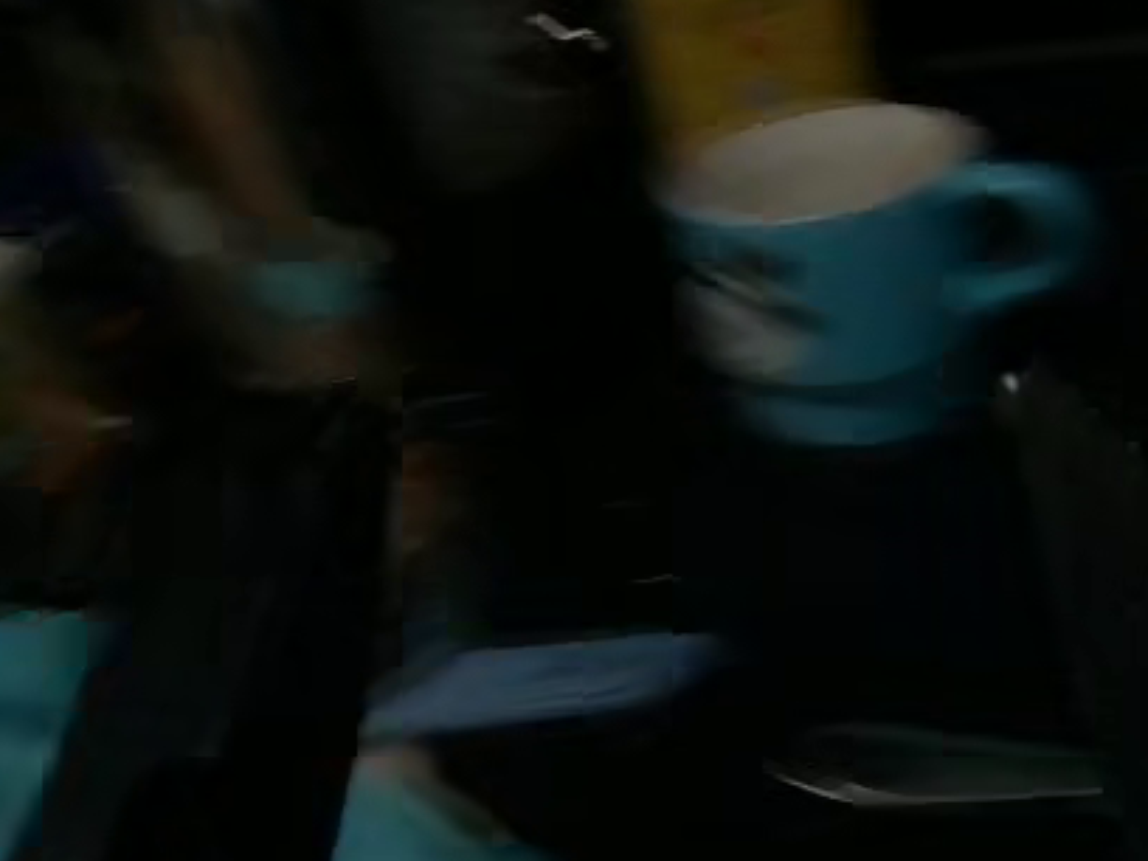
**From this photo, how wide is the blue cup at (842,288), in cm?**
11.8 cm.

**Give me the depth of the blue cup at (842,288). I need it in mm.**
313 mm.

